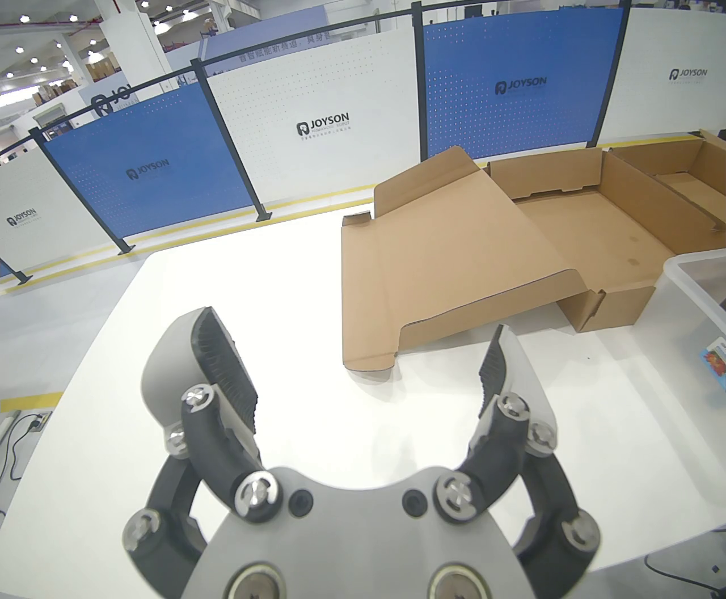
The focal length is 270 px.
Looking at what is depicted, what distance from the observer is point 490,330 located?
32.1 cm

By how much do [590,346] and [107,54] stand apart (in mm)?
3773

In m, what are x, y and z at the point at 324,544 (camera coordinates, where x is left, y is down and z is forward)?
(0.006, 0.047, 0.052)

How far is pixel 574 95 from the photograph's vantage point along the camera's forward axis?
75.49 inches

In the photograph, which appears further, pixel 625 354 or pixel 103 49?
pixel 103 49

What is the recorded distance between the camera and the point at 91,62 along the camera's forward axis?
2.129m

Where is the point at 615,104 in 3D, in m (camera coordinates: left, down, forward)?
(-2.078, -1.644, 1.943)

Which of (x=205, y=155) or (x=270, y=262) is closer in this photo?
(x=270, y=262)

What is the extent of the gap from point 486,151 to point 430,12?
1.059m

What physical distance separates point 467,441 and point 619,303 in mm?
207

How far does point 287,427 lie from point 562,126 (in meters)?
3.004

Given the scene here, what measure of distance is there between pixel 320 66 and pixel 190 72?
953 millimetres

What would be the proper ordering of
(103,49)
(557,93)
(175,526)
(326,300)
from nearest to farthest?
1. (175,526)
2. (326,300)
3. (557,93)
4. (103,49)

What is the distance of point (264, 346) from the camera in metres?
0.369

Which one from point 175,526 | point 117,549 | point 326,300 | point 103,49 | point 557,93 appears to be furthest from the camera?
point 103,49

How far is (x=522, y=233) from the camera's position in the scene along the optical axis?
33.3cm

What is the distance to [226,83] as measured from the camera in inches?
71.88

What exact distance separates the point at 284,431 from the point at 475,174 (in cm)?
49.1

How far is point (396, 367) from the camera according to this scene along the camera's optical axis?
0.314 metres

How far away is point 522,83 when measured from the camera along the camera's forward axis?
187.5 centimetres

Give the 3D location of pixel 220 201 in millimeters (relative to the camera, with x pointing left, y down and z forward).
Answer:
(1252, -1002, 2469)

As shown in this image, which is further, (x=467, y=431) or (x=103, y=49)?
(x=103, y=49)

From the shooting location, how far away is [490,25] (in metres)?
1.632
